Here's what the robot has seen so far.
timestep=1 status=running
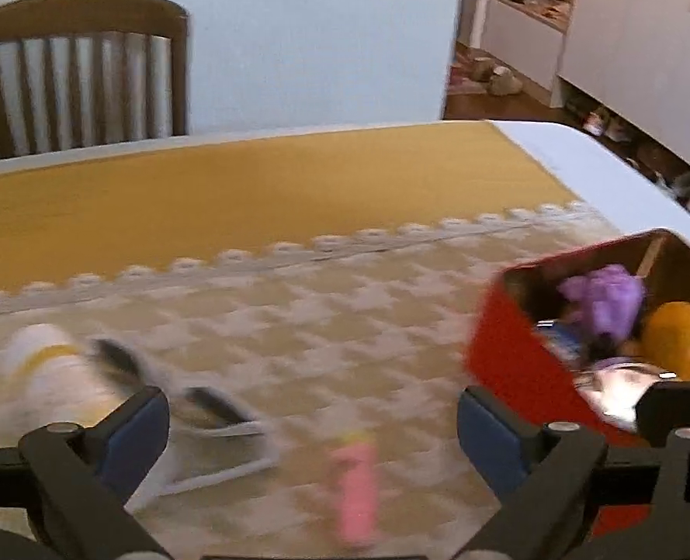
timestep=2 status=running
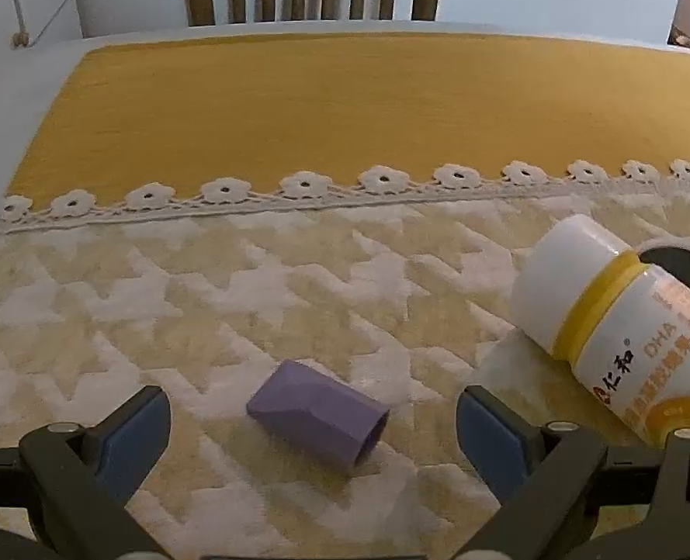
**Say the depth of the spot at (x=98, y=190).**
Maybe 24.4 cm.

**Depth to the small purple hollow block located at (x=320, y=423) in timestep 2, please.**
The small purple hollow block located at (x=320, y=423) in timestep 2 sits about 15.5 cm away.

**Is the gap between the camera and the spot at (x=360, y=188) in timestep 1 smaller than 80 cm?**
yes

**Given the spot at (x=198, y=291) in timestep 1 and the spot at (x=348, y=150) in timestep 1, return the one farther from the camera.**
The spot at (x=348, y=150) in timestep 1, by depth.

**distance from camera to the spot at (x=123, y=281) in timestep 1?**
Approximately 36.7 cm.

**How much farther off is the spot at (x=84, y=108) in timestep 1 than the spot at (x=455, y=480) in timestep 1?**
Around 76.2 cm, I think.

